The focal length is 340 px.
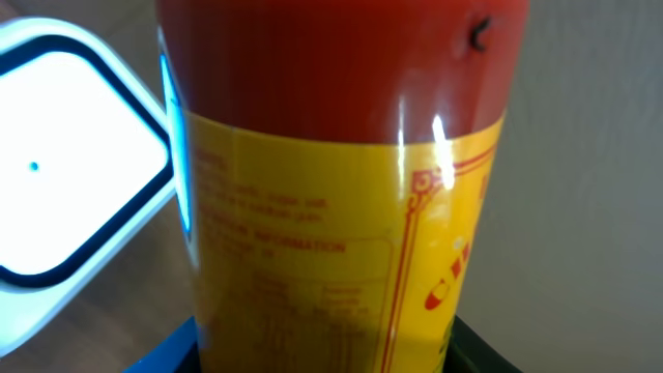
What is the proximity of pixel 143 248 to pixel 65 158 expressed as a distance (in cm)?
11.4

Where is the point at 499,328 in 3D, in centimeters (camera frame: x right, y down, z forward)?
(15.5, 13.0, 30.2)

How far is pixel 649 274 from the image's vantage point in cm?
22.5

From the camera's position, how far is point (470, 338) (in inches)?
2.61

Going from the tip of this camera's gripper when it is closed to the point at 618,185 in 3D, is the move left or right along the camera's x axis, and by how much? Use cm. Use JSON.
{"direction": "right", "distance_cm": 16.4}

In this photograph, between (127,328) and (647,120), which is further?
(127,328)

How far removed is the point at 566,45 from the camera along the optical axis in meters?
0.152

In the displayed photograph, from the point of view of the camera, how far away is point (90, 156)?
143 mm

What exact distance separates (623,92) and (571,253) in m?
0.116

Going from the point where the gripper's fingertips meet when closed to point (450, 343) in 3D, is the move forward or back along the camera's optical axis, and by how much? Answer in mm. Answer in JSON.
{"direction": "back", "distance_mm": 31}

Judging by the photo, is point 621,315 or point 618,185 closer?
point 618,185

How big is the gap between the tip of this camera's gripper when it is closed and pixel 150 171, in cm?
11.6

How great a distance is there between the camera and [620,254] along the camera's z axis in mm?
217

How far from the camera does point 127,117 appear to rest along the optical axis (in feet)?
0.507

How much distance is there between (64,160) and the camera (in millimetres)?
136

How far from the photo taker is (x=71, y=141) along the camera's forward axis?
0.454 ft

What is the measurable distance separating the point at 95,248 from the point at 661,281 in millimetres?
340

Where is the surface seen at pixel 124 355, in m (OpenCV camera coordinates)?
(-0.126, 0.106, 0.207)

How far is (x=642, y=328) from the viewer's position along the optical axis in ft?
0.849

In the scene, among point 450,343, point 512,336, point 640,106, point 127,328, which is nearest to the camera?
point 450,343

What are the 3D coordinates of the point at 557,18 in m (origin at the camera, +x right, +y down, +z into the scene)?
(0.101, -0.074, 0.147)

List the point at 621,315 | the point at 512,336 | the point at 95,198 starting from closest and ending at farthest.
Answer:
the point at 95,198
the point at 621,315
the point at 512,336

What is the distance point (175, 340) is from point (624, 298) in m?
0.307

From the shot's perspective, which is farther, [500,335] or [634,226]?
[500,335]

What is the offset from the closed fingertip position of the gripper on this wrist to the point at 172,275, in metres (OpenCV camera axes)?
(-0.115, 0.032, 0.153)

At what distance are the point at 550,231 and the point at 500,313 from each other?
0.105 m

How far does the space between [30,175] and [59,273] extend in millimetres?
40
